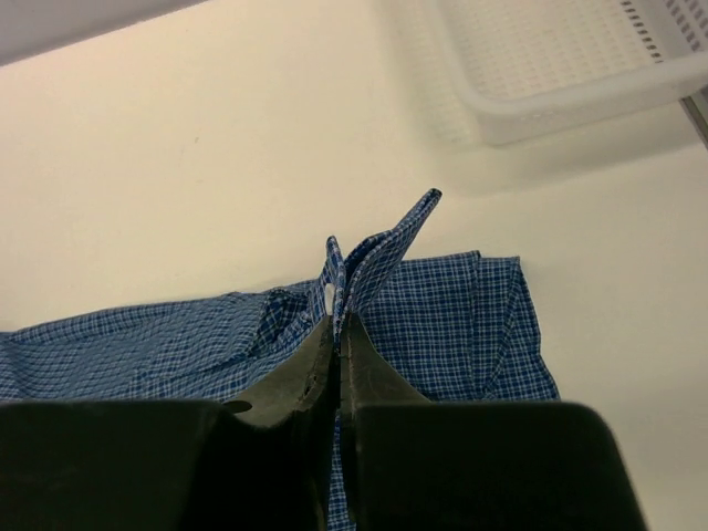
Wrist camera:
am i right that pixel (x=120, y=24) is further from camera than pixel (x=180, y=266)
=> yes
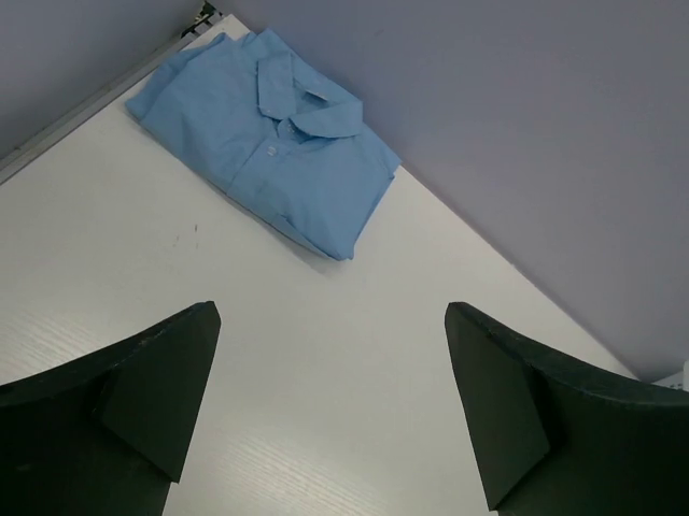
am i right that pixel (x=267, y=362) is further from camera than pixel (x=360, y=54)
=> no
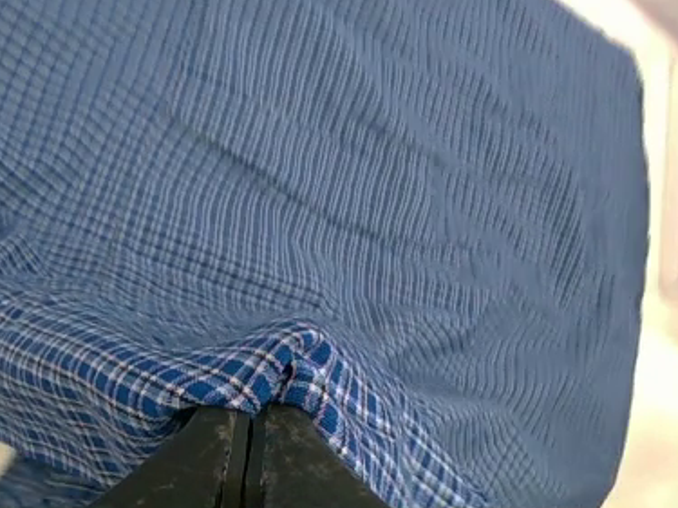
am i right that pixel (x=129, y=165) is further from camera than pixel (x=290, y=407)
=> yes
